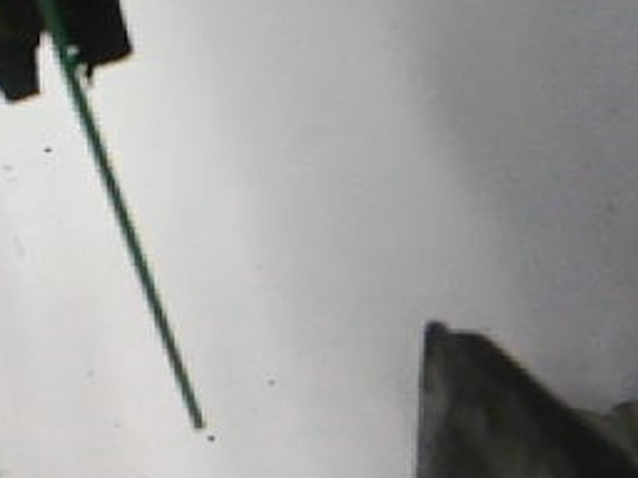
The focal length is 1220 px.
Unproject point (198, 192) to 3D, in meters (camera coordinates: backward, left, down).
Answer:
(-0.327, 0.032, -0.012)

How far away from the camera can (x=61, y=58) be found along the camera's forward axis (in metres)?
0.14

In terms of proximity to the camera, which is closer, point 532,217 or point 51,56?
point 532,217

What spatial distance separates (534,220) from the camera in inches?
12.45

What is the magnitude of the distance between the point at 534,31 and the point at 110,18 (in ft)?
0.69

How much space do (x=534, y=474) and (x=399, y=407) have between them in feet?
0.70

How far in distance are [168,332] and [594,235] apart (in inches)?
4.23

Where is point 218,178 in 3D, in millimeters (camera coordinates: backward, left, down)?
(-327, 27, -16)

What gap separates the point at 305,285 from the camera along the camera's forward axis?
0.32 m

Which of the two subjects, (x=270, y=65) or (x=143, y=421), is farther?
(x=270, y=65)

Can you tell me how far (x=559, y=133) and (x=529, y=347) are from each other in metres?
0.06

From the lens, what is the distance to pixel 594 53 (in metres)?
0.33

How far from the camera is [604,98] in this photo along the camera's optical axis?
32.5 cm

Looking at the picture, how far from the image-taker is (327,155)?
327mm

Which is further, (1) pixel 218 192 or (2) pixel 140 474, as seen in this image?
(1) pixel 218 192

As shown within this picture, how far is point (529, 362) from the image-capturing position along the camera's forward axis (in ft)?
1.00

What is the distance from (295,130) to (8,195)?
81mm

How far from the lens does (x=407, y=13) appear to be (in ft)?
1.11

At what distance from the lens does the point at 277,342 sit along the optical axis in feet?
1.02

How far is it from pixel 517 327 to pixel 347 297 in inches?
1.60

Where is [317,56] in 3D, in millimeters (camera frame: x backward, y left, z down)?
(-337, 0, -50)
